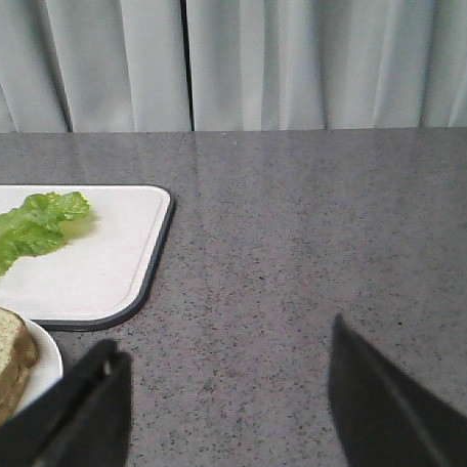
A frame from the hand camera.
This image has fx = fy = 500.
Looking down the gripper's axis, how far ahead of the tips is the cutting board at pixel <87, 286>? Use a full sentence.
The cutting board at pixel <87, 286> lies ahead of the gripper tips, along the gripper axis, by 32.2 centimetres.
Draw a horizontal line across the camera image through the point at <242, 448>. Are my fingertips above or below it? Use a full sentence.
The fingertips appear above the point at <242, 448> in the camera image.
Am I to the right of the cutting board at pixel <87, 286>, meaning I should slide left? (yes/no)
yes
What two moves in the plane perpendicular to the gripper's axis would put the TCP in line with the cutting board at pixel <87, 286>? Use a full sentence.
To line the gripper up with the cutting board at pixel <87, 286> in its own frame, it should move 12.5 centimetres to the left and 13.8 centimetres down.
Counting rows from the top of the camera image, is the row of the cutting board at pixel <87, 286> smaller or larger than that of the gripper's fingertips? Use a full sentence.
The row number is smaller for the cutting board at pixel <87, 286>.
